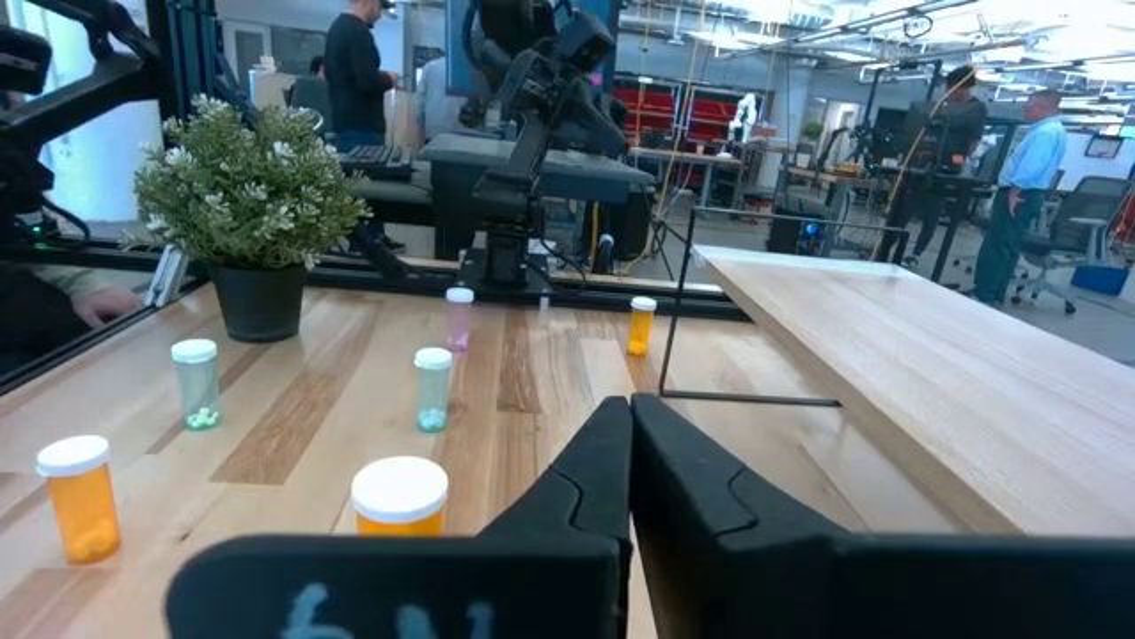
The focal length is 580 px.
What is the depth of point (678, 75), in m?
4.148
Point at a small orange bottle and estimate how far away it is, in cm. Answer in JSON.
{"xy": [73, 460], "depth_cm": 27.2}
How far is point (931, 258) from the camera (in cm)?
398.6
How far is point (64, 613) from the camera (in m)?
0.265
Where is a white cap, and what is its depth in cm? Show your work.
Position in the image: (399, 487)
Edges: (352, 489), (446, 489)
Size in pixels = 446 - 352 = 94 px
True size ≈ 4.3 cm
Distance from the camera = focal length · true size / size in pixels = 580 · 4.3 / 94 = 26.5 cm
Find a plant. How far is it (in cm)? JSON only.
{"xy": [245, 201], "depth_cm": 47.4}
